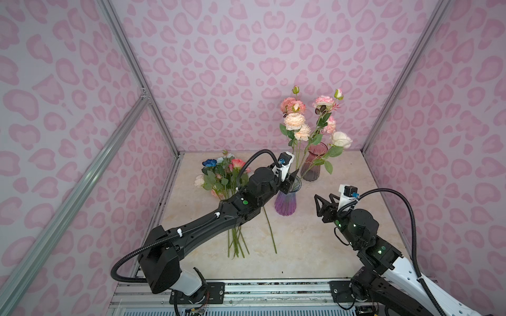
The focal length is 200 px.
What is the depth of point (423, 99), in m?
0.827
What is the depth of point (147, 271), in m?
0.442
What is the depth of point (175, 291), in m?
0.750
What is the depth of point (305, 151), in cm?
77.3
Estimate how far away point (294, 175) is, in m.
0.649
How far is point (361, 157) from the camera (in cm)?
122.1
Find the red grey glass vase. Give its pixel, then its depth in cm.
(310, 171), 104.0 cm
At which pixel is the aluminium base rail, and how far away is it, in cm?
(251, 293), 76.2 cm
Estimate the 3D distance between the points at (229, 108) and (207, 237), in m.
0.740
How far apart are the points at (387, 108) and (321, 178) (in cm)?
48.7
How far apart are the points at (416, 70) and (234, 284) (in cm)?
117.9
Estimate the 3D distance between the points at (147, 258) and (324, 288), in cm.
64.8
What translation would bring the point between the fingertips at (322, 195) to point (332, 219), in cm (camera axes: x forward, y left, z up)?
-8.2, -0.7, -7.0
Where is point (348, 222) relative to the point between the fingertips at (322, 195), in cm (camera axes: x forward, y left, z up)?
-16.8, -2.1, -5.6
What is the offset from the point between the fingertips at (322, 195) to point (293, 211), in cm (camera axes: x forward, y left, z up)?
20.6, 7.3, -10.6
